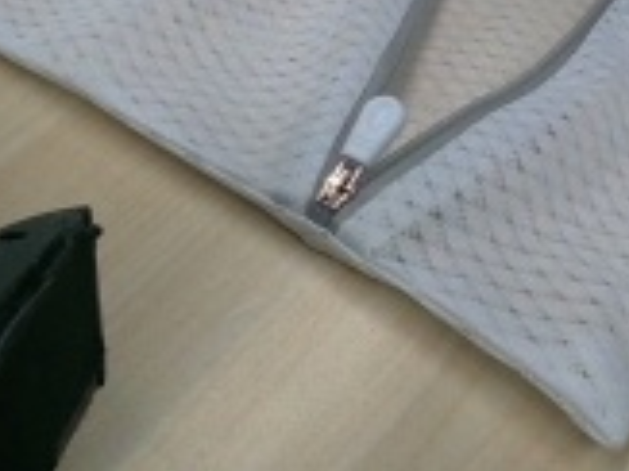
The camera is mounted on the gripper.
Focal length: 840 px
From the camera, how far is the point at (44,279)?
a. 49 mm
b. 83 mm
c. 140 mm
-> b. 83 mm
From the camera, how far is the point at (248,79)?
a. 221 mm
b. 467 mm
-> a. 221 mm
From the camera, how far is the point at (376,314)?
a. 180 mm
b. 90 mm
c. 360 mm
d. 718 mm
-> a. 180 mm
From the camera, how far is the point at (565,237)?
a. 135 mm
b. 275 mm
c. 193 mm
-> c. 193 mm
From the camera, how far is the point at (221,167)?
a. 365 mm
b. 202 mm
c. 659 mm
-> b. 202 mm
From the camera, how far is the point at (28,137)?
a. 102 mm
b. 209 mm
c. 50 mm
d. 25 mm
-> b. 209 mm
